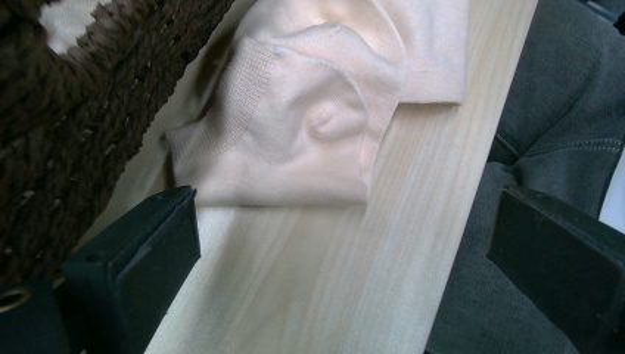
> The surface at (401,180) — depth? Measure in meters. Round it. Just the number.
0.16
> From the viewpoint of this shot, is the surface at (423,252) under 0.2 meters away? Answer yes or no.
Yes.
